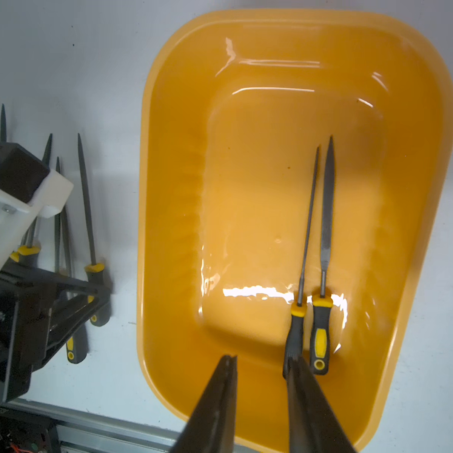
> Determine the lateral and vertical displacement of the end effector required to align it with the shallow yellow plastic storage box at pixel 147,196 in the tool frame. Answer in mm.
Move the gripper 73 mm left and 29 mm up.
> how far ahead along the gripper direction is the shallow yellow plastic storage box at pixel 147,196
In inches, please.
Looks like 3.7 in.
